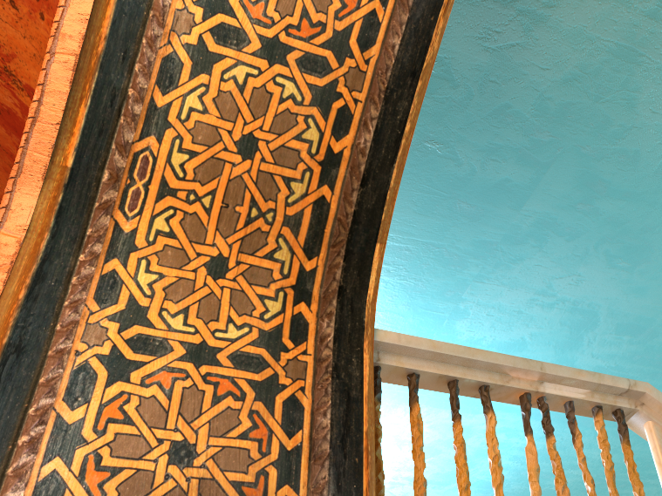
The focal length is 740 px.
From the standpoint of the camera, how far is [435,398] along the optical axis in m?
5.44

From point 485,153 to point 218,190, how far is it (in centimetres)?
164

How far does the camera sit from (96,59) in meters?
2.67

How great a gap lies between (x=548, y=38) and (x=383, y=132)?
1085 millimetres

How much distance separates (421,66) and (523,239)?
1758 mm

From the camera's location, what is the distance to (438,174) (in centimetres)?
396

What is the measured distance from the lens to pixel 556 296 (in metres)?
4.64

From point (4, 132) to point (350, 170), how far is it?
2.62m

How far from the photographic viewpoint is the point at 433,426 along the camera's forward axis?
5712 millimetres

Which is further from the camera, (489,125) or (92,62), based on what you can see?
(489,125)

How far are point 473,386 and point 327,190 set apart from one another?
95 cm

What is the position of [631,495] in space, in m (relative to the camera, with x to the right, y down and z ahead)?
(2.87, 2.38, 6.63)

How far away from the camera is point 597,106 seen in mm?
3617

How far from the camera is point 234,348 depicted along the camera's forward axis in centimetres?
252

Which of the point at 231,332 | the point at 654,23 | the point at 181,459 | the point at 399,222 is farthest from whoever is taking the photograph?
the point at 399,222

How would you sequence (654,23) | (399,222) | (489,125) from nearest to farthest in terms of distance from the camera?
1. (654,23)
2. (489,125)
3. (399,222)

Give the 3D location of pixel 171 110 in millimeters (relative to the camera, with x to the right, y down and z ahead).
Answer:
(-529, -466, 2724)

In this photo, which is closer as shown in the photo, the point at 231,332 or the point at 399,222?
the point at 231,332

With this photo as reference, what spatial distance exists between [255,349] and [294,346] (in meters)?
0.13

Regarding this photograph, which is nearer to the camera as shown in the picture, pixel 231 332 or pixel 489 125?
pixel 231 332

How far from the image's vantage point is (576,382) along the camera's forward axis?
2.93 metres

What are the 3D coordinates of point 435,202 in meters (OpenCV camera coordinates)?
(0.57, -0.25, 4.10)

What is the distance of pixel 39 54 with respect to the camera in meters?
4.16
